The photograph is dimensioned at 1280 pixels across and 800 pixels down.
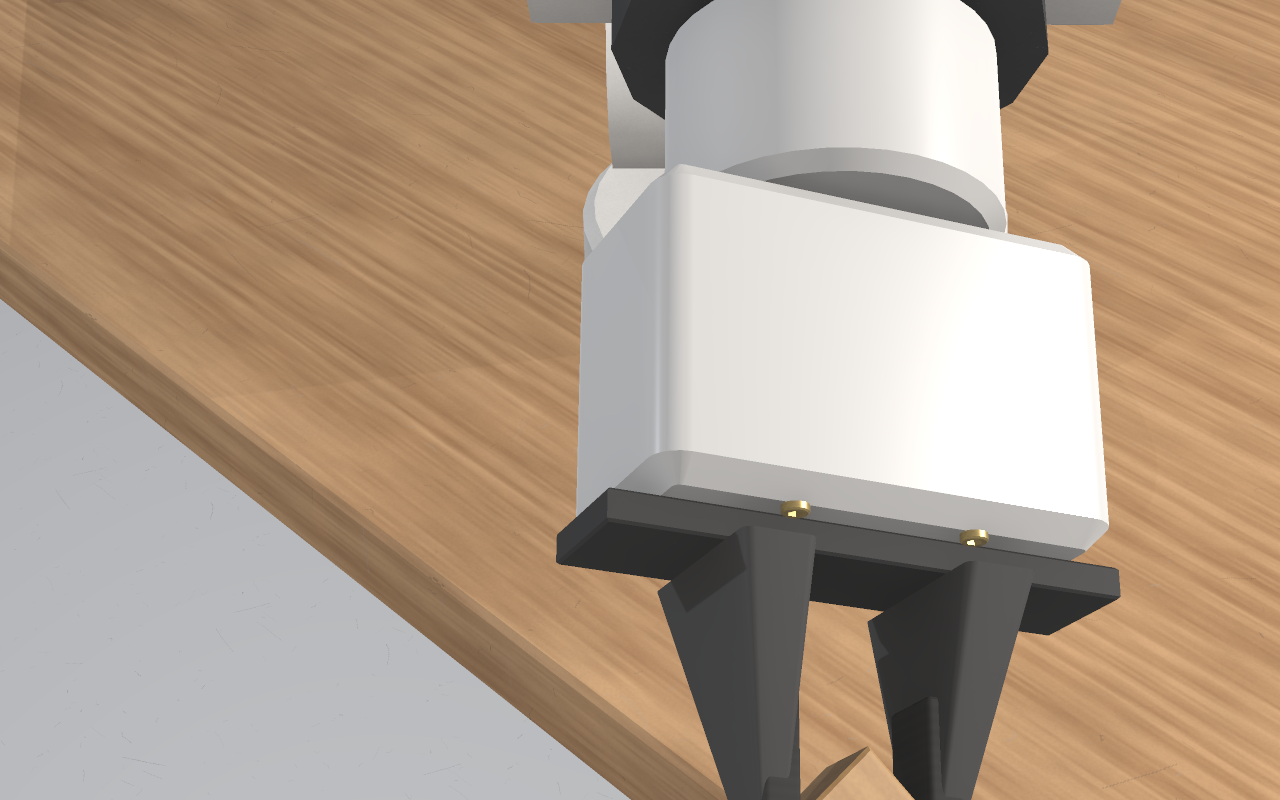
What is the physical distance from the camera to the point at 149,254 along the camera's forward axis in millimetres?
818

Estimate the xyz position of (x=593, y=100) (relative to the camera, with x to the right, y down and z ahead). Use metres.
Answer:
(-0.018, -0.119, 0.908)

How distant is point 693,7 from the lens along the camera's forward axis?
16.85 inches

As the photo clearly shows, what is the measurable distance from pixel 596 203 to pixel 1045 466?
0.394 metres

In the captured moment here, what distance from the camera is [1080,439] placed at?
1.320ft

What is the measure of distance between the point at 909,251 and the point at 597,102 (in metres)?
0.515

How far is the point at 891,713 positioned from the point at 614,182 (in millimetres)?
406

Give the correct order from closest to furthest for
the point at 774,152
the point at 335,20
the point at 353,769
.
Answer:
the point at 774,152 → the point at 335,20 → the point at 353,769

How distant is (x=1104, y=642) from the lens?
641 millimetres

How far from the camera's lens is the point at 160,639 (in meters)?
1.819

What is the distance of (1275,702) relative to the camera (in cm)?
62.1

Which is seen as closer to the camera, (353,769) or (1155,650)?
(1155,650)

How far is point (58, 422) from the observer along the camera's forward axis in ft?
6.766

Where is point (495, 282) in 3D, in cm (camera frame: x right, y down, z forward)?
(-5.0, -4.1, 79.9)

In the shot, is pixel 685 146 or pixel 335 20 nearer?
pixel 685 146

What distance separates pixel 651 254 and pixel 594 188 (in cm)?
40.0

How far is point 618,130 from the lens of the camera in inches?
27.64

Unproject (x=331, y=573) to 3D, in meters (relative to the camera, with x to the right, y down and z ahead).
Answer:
(-0.254, 0.143, 1.883)

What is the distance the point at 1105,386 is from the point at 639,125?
0.577 feet

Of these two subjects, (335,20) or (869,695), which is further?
(335,20)

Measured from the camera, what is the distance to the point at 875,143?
1.305ft

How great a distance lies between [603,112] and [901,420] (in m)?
0.527

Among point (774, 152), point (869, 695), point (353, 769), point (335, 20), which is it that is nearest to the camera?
point (774, 152)
